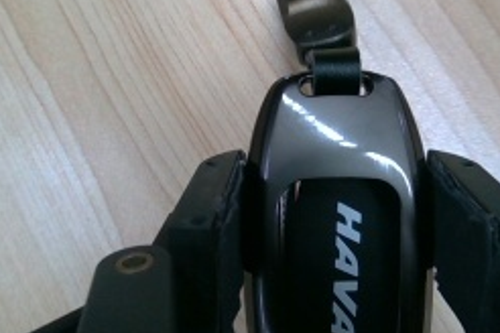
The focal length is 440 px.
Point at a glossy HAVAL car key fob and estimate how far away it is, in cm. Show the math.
Position in the image: (336, 250)
Opposite edges: (246, 189), (419, 189)
Apparent span = 419 - 246 = 173 px
True span ≈ 3.3 cm
Distance = focal length * true span / apparent span = 440 * 3.3 / 173 = 8.4 cm
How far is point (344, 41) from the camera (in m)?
0.131
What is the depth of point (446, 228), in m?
0.081
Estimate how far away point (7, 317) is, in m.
0.152
